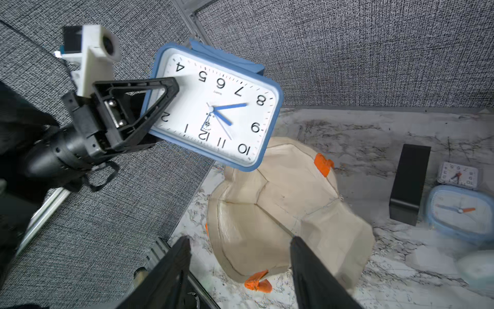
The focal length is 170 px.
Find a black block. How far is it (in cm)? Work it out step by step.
Pixel: (409, 181)
Edges: (401, 221), (416, 145)
Size in the image = sqrt((416 - 401)**2 + (221 - 145)**2) = 77 px
Real size ~ 15.9 cm
Distance from the camera = focal length * real size / size in the image = 170 * 15.9 / 77 = 35.1 cm
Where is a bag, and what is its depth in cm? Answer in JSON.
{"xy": [280, 208], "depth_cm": 50.8}
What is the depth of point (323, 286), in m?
0.061
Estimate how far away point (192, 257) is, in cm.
61.8
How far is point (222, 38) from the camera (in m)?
0.718
